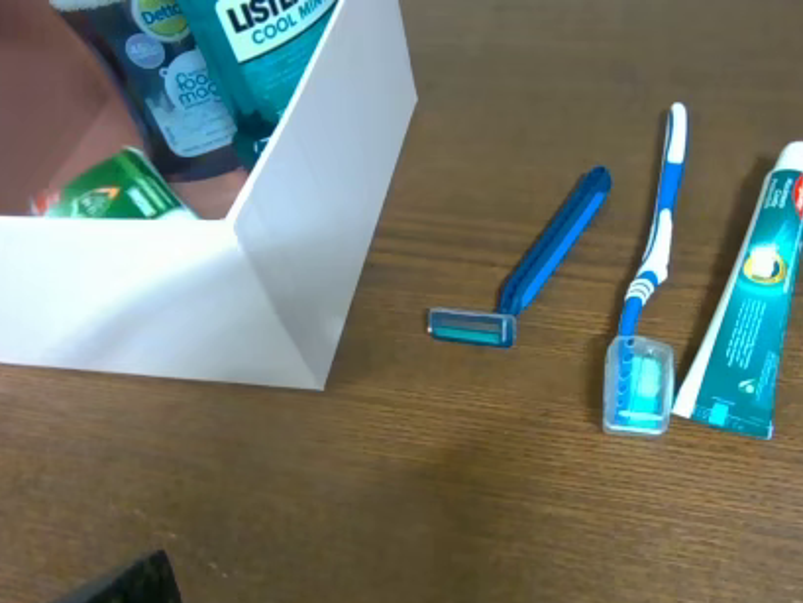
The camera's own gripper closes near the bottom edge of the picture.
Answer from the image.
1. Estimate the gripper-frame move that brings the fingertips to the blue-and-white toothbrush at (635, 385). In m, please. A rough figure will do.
right by 0.05 m, then down by 0.04 m, then forward by 0.13 m
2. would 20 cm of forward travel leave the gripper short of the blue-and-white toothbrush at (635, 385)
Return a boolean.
false
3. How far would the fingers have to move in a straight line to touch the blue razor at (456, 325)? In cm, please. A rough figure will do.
17 cm
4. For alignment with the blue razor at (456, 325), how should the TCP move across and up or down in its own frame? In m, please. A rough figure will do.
left by 0.01 m, then down by 0.03 m
